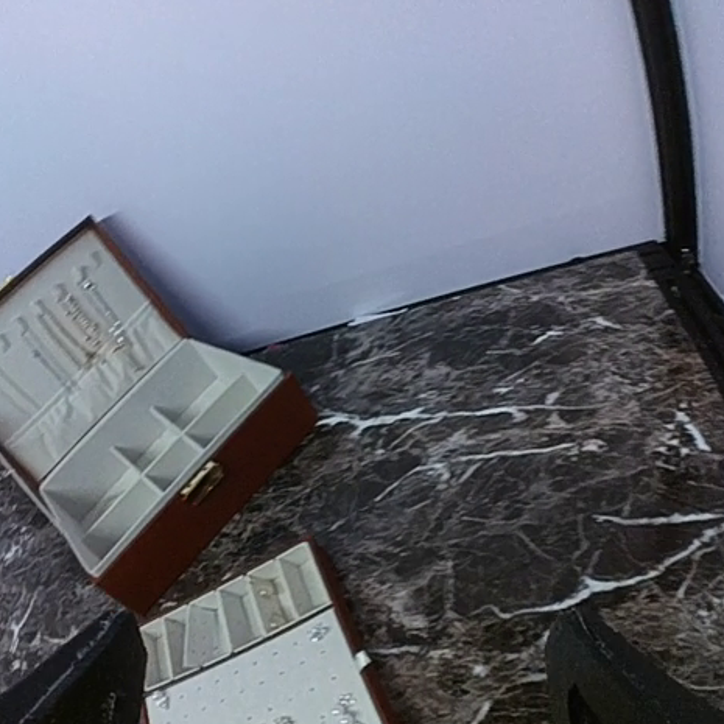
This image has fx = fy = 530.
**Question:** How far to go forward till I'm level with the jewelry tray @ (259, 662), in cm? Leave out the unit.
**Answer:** 12.5

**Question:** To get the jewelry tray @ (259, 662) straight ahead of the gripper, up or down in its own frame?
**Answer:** down

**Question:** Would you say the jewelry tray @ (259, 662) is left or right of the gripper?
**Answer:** left

